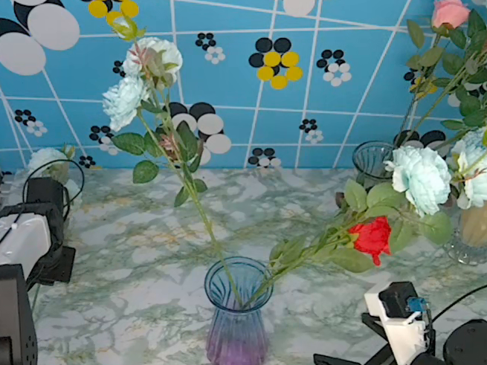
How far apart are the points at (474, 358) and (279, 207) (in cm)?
71.2
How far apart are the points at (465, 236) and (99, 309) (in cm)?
71.1
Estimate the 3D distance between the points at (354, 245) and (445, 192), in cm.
17.1
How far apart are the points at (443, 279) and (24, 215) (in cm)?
77.7
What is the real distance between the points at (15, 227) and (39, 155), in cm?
36.6
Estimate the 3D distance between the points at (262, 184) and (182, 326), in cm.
39.6
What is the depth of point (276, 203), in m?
1.191
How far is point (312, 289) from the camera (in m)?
1.051
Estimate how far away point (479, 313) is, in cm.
101.1
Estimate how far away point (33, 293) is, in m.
1.040
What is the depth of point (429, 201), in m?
0.588
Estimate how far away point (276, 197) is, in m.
1.199
